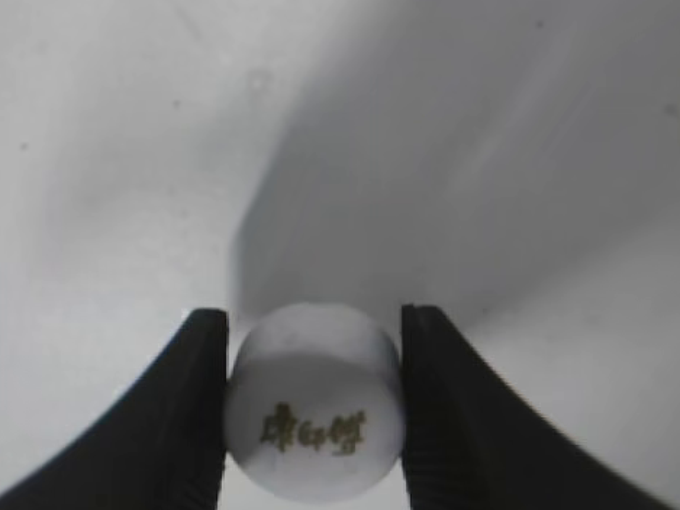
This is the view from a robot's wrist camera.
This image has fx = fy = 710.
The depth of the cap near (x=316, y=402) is 10.5cm.
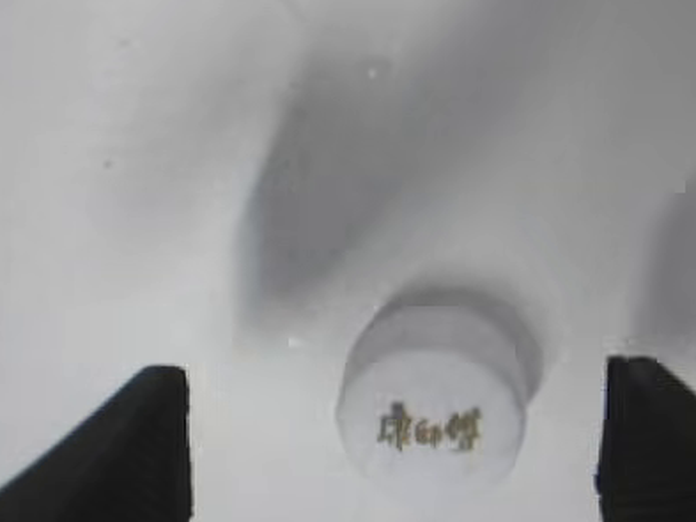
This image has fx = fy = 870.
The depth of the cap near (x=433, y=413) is 12.9cm.
